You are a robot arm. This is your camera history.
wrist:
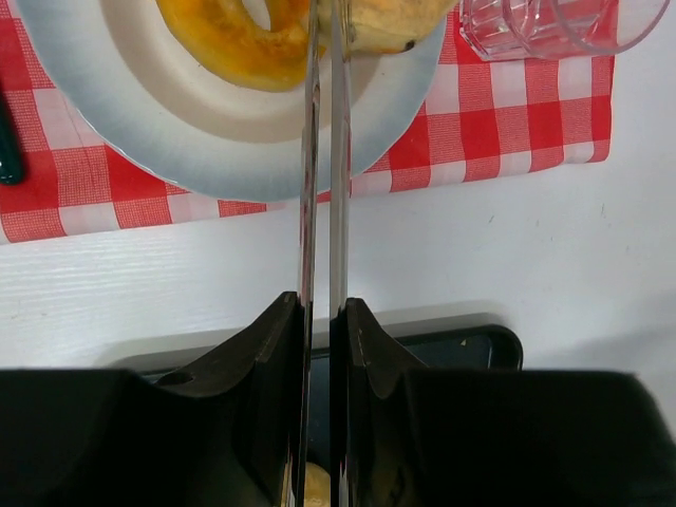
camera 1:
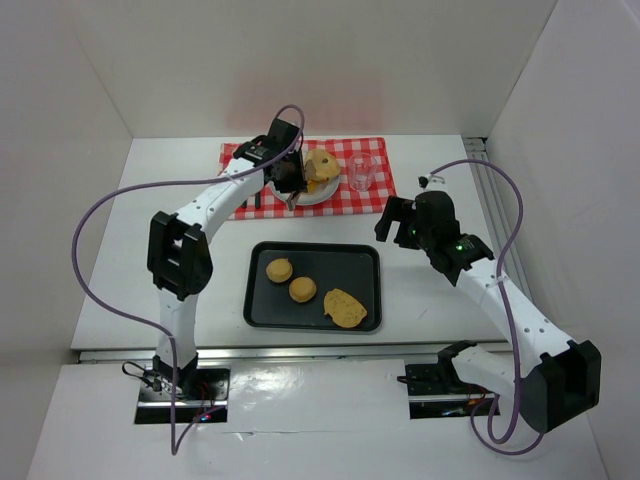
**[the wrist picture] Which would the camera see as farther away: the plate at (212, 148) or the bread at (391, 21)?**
The plate

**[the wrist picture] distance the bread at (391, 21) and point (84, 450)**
Roughly 7.3 in

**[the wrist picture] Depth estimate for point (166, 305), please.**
Roughly 10.7 in

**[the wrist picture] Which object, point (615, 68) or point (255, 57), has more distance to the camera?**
Point (615, 68)

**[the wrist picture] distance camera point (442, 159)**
Roughly 11.2 in

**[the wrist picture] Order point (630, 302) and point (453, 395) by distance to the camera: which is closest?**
Point (453, 395)

